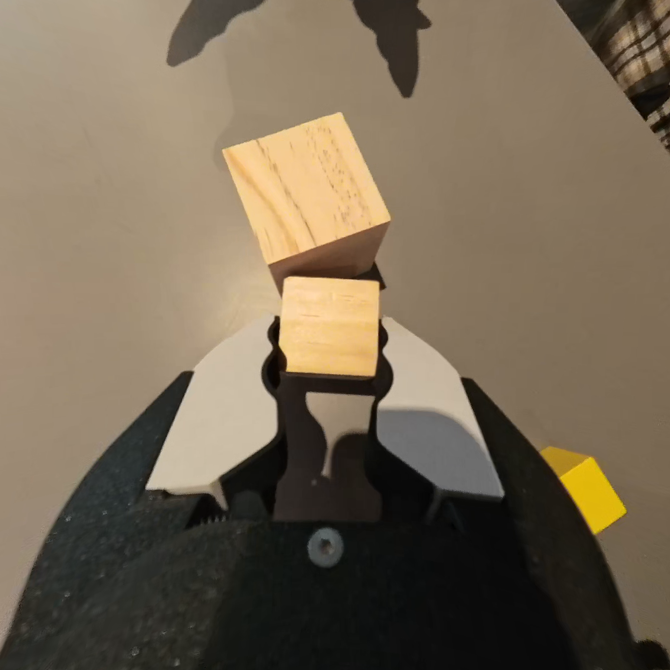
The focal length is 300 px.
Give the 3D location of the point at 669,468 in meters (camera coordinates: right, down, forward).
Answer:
(0.168, 0.068, 0.153)

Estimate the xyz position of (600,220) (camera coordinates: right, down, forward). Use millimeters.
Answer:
(153, -66, 177)

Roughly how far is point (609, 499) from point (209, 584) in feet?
0.51

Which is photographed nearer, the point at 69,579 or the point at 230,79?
the point at 69,579

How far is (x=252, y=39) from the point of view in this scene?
18.8cm

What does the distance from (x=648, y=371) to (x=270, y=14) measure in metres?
0.30

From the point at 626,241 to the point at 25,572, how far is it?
34.6 centimetres

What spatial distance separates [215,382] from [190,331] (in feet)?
0.26

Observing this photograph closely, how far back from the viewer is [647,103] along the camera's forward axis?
0.22 meters

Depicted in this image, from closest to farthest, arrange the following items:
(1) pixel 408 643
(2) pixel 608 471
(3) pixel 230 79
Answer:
(1) pixel 408 643 → (2) pixel 608 471 → (3) pixel 230 79

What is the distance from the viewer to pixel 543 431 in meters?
0.15

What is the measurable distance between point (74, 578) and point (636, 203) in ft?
0.92

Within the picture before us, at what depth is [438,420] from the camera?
78 mm

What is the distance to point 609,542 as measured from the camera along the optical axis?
144 mm

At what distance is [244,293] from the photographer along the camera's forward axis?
158 mm

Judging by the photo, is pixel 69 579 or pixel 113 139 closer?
pixel 69 579

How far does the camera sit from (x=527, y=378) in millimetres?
158

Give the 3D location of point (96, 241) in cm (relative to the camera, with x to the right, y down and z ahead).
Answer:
(-12.8, -4.9, 15.9)

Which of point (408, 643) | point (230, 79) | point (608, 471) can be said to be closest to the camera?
point (408, 643)

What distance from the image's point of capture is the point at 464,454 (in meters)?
0.07

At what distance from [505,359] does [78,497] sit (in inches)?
6.86

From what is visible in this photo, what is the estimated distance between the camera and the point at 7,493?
0.13 m

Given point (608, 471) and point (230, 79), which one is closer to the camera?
point (608, 471)
